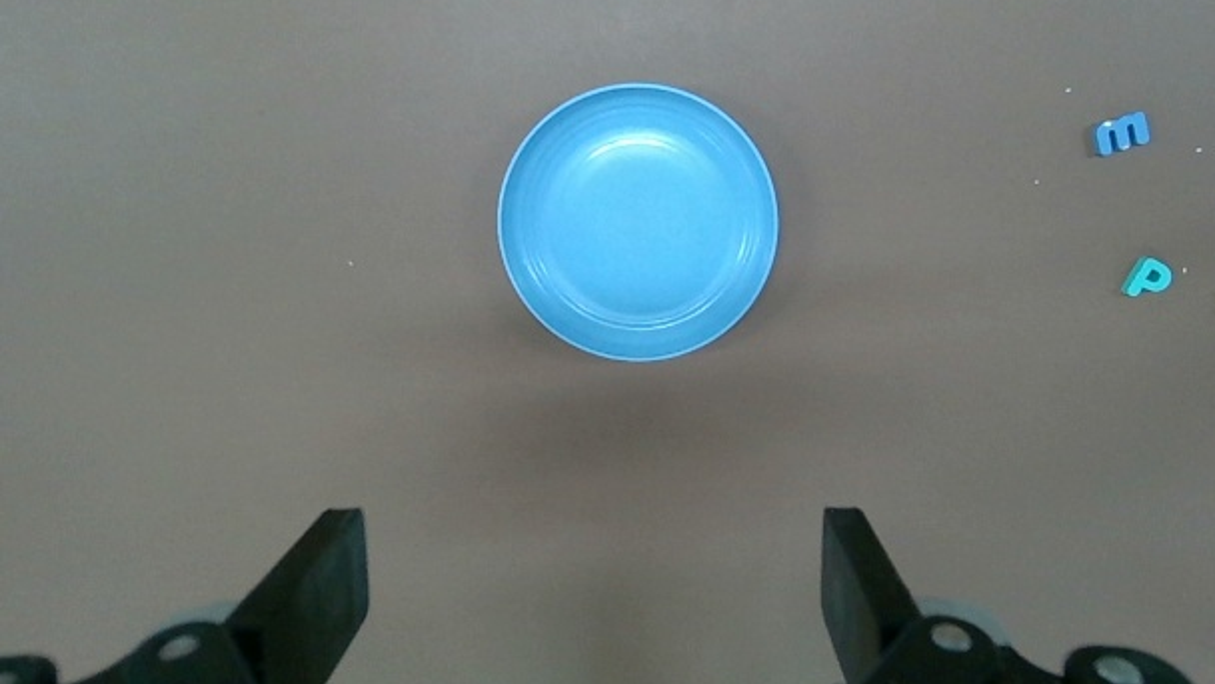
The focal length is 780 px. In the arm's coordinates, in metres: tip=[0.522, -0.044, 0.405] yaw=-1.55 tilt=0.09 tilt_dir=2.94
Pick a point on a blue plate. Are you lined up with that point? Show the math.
Blue plate: pixel (636, 209)
Where the gripper would land: (642, 223)
Gap right in the image ~ -0.004 m
Gap up in the image ~ 0.010 m
Image right, in the arm's axes = (cos(yaw), sin(yaw)) = (cos(-1.55), sin(-1.55)) = (0.021, -1.000)
Image up, in the arm's axes = (-sin(yaw), cos(yaw)) = (1.000, 0.021)
Move = gap right * image right + gap up * image up = -0.004 * (0.021, -1.000) + 0.010 * (1.000, 0.021) = (0.010, 0.004) m
New position = tip + move = (0.522, -0.044) + (0.010, 0.004) = (0.532, -0.040) m
Distance to move = sqrt(0.010**2 + 0.004**2) = 0.011 m
Lined up (within 0.02 m)? 0.011 < 0.02, so yes
